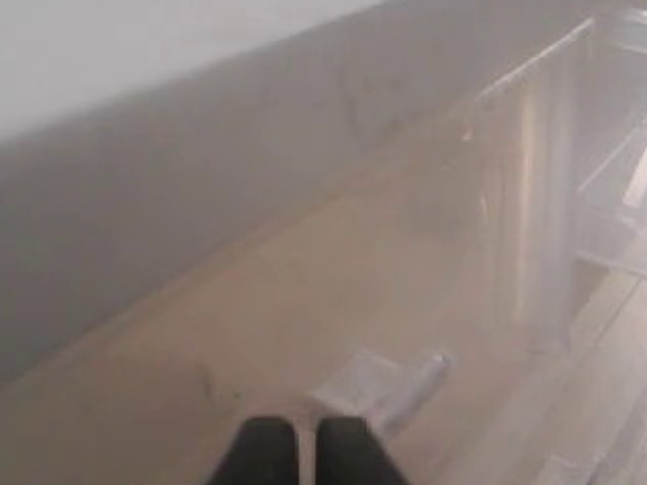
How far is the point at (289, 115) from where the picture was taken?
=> about 11.5 centimeters
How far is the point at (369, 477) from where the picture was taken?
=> about 9.8 centimeters
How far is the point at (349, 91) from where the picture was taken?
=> about 12.5 centimeters
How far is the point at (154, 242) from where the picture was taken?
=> about 9.9 centimeters
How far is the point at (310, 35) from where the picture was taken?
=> about 11.6 centimeters
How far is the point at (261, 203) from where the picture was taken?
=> about 11.2 centimeters
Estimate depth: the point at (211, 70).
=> about 10.3 centimeters
